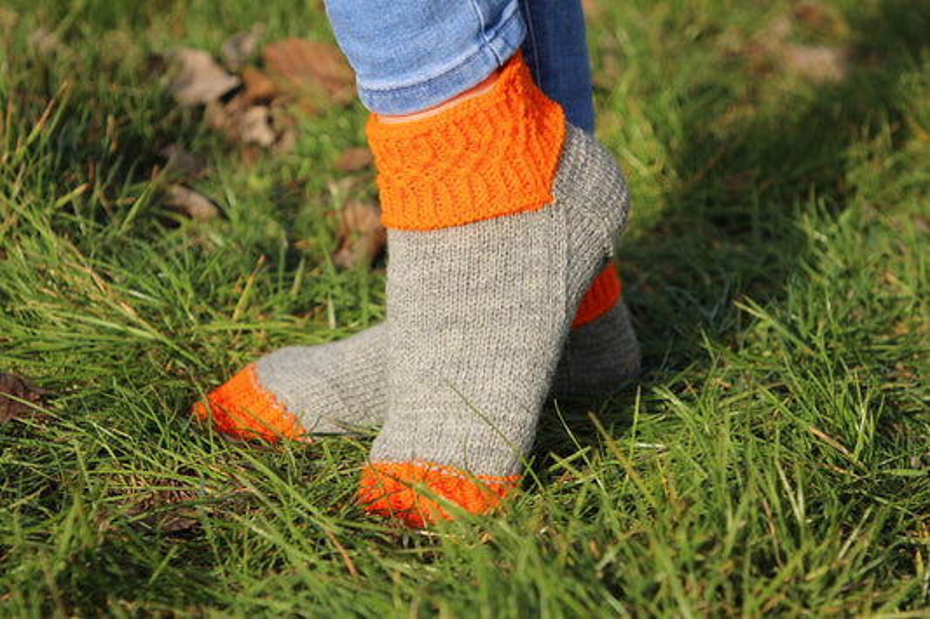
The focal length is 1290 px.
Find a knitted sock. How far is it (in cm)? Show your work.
Location: (482, 290)
Edges: (430, 520), (524, 67)
Apparent size = √((524 - 430)² + (520 - 67)²) = 463 px
Actual size ≈ 25.9 cm
Distance = focal length × actual size / apparent size = 1290 × 25.9 / 463 = 72.2 cm
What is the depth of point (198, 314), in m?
0.897
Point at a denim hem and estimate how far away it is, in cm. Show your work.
Location: (451, 75)
Edges: (372, 110), (526, 32)
Apparent size = √((526 - 372)² + (110 - 32)²) = 173 px
Actual size ≈ 9.0 cm
Distance = focal length × actual size / apparent size = 1290 × 9.0 / 173 = 67.1 cm
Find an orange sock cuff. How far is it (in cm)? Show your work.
Location: (470, 157)
Edges: (381, 196), (564, 115)
Apparent size = √((564 - 381)² + (196 - 115)²) = 200 px
Actual size ≈ 11.0 cm
Distance = focal length × actual size / apparent size = 1290 × 11.0 / 200 = 71.0 cm
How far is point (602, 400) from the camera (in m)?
0.850
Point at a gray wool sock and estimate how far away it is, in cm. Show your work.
Location: (362, 374)
Edges: (267, 387), (637, 353)
Apparent size = √((637 - 267)² + (387 - 353)²) = 372 px
Actual size ≈ 23.5 cm
Distance = focal length × actual size / apparent size = 1290 × 23.5 / 372 = 81.5 cm
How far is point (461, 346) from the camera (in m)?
0.727
